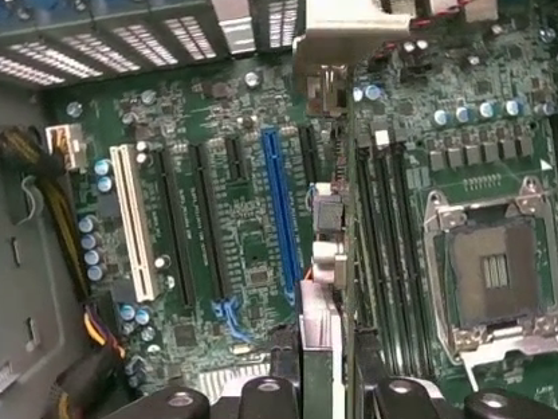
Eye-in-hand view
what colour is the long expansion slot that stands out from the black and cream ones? blue
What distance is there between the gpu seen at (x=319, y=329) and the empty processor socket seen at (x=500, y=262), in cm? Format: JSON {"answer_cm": 20}
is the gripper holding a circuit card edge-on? yes
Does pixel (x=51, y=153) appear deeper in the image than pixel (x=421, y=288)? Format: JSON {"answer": false}
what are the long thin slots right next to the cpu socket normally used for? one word memory
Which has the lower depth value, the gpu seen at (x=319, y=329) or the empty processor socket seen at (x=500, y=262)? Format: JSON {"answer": "gpu"}
